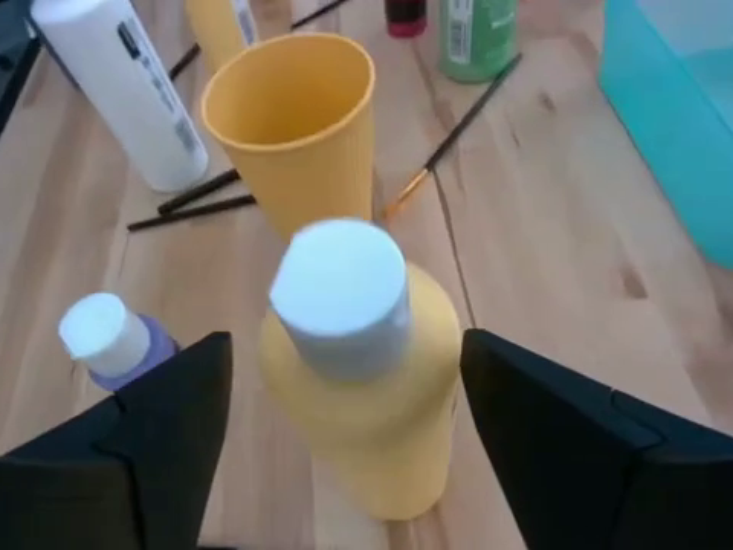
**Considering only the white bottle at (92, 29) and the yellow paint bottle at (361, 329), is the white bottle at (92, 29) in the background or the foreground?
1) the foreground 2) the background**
2

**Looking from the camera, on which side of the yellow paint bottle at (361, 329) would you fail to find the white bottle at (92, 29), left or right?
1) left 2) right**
2

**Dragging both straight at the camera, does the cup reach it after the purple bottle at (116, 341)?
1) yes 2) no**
1

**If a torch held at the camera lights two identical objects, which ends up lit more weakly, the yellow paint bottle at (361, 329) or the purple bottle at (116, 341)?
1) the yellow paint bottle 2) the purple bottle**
2

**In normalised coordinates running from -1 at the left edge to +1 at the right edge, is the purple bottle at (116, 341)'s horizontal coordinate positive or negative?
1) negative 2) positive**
1

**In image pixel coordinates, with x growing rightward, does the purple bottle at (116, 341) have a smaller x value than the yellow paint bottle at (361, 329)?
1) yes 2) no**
1

